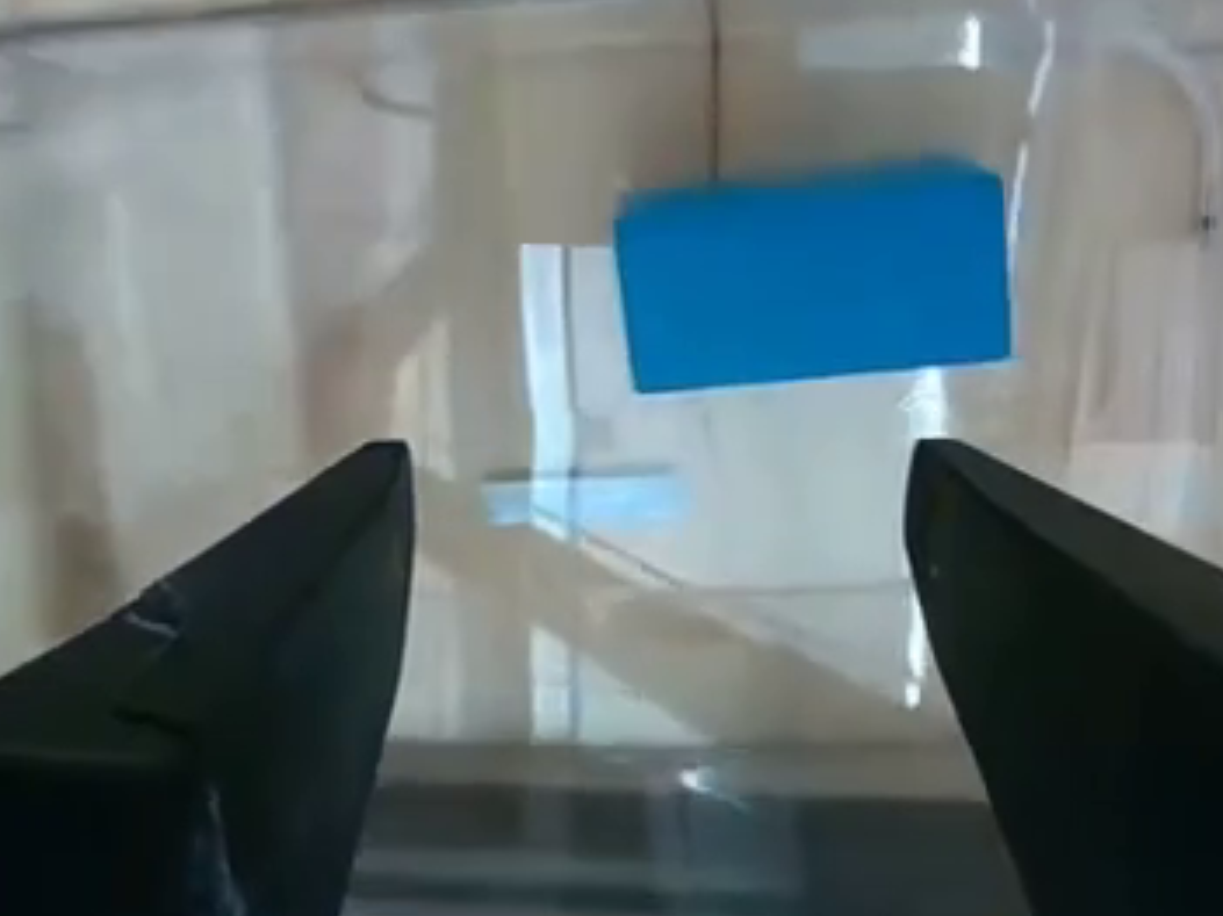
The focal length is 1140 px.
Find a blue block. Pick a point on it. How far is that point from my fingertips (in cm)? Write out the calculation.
Where the fingertips would meet: pixel (692, 497), depth ≈ 10.9 cm
Blue block: pixel (817, 276), depth ≈ 17.7 cm
Ahead = object depth - fingertip depth = 17.7 - 10.9 = 6.8 cm
Right of the fingertips ≈ 2.6 cm
Down from the fingertips ≈ -2.3 cm
Straight-line distance = √(ahead² + right² + down²) = √(6.8² + 2.6² + (-2.3)²) = 7.6 cm
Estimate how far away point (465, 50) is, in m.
0.206
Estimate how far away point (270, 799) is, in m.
0.067
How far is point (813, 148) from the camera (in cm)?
20.4
